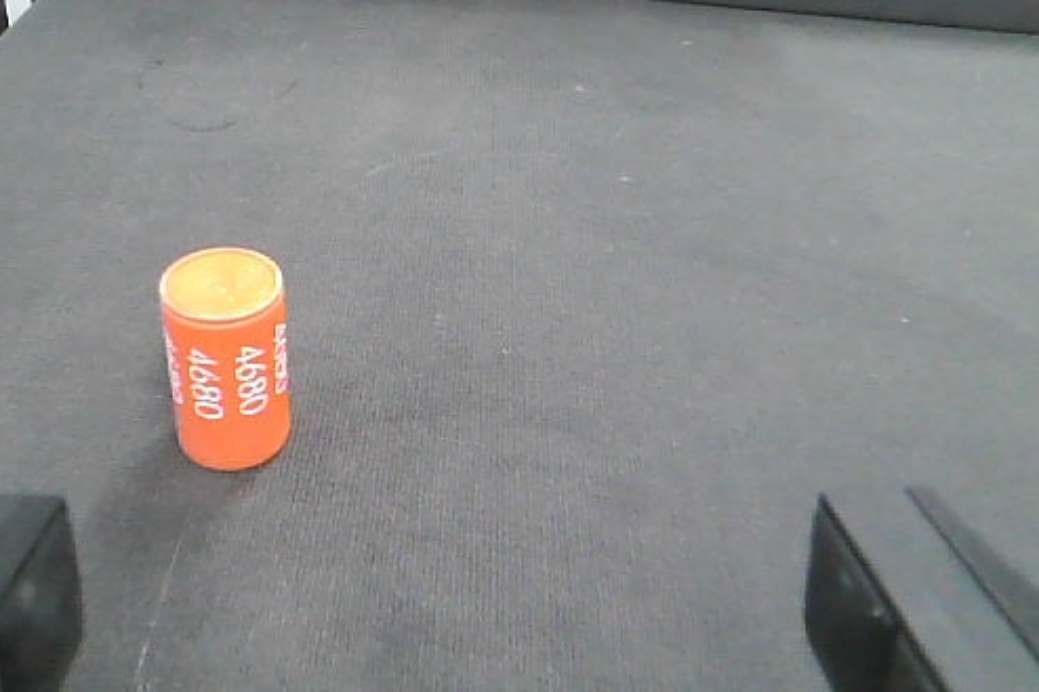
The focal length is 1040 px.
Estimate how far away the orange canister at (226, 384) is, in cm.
41.4
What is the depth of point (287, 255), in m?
0.543
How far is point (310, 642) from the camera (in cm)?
35.9
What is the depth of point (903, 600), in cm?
8.9
